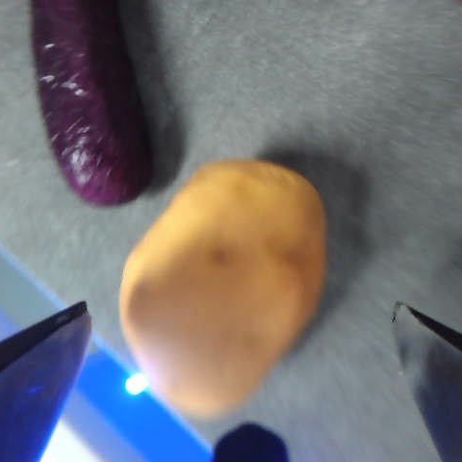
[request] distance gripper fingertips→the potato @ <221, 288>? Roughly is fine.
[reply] 1 cm in a straight line.
